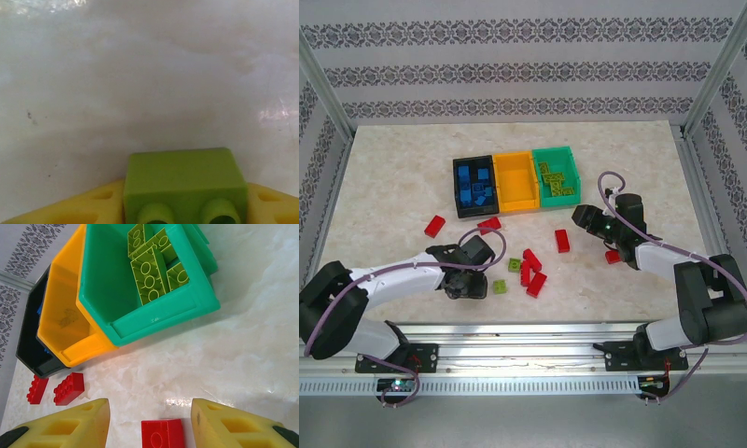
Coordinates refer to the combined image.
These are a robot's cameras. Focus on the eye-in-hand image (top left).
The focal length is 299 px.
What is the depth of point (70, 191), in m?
0.091
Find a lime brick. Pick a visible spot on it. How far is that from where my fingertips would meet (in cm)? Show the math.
Where the fingertips would meet: pixel (185, 196), depth ≈ 9.4 cm
Lime brick: pixel (181, 178), depth ≈ 7.8 cm
Ahead = object depth − fingertip depth = 7.8 − 9.4 = -1.6 cm
Right of the fingertips ≈ -0.1 cm
Down from the fingertips ≈ -1.1 cm
Total distance = √(ahead² + right² + down²) = √((-1.6)² + (-0.1)² + (-1.1)²) = 1.9 cm
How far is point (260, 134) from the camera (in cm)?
9.3
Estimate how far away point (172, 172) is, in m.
0.081
